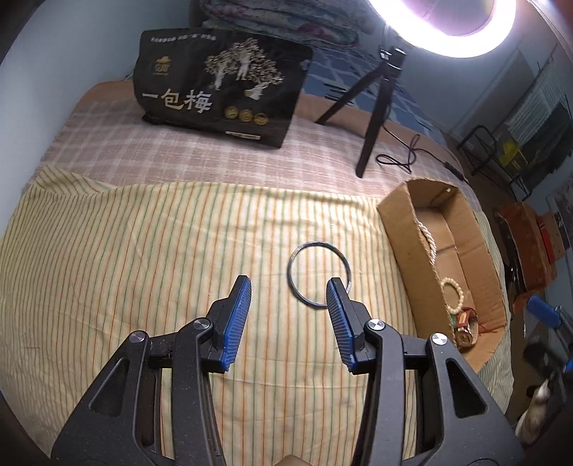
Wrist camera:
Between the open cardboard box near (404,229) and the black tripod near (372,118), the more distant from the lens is the black tripod.
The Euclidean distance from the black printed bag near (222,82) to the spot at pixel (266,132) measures 0.089 metres.
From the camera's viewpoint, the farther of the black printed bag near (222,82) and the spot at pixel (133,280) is the black printed bag near (222,82).
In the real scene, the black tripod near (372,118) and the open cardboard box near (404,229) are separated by 0.165 metres, point to point.
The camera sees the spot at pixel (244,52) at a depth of 0.195 metres.
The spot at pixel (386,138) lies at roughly 0.404 metres from the camera.
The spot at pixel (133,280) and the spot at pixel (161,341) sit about 0.136 metres from each other.
